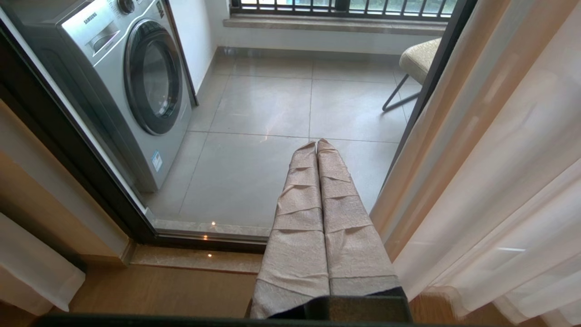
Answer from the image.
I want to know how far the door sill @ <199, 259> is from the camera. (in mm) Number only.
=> 1155
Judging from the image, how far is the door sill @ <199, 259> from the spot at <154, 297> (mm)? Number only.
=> 197
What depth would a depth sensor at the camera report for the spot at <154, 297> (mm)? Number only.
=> 1072
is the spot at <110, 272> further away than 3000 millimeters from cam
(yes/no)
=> No.
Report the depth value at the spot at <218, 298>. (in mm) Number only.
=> 1075
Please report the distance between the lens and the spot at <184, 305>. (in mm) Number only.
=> 1058
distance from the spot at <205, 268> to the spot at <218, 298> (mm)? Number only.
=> 126
